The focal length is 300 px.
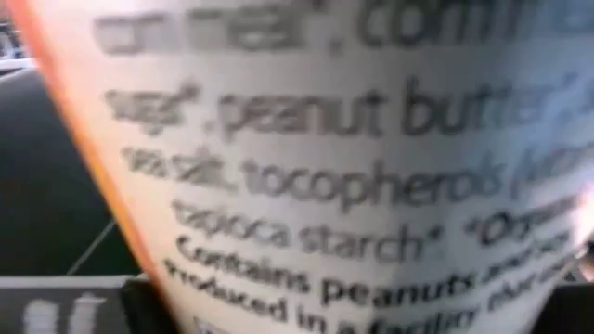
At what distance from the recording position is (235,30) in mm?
39

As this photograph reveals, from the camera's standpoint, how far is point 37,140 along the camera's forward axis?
0.565 feet

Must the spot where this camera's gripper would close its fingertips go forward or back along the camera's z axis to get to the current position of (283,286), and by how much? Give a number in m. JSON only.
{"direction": "back", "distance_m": 0.058}

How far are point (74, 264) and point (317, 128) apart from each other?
211 mm

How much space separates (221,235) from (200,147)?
15 mm

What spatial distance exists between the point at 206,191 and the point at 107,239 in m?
0.200

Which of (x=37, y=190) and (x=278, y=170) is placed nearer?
(x=278, y=170)

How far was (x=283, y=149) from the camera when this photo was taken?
0.141 feet

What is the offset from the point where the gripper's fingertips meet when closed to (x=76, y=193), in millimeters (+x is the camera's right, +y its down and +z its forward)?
(-154, -3, 81)

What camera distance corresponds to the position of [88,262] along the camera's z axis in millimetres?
192

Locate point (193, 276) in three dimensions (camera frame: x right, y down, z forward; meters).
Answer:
(-0.019, 0.019, 0.053)

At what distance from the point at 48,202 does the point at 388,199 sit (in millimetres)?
207

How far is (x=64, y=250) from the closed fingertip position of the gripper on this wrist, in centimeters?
17.1

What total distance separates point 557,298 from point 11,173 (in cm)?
22.3

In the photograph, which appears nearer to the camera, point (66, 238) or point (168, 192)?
point (168, 192)

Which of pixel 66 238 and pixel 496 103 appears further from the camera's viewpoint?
pixel 66 238

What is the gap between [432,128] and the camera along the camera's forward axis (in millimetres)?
41

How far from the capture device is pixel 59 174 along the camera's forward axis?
182mm

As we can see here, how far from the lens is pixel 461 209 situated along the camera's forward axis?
4.4 cm

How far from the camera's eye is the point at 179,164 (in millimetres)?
46

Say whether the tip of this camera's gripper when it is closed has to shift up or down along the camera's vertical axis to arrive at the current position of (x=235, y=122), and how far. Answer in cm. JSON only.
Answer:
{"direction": "up", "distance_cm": 2.5}

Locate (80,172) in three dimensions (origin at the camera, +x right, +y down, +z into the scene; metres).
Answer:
(-0.143, 0.002, 0.193)

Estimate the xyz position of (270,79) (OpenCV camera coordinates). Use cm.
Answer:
(-0.4, -1.2, 4.0)

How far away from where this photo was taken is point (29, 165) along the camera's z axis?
0.547 feet

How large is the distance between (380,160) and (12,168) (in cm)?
20.0
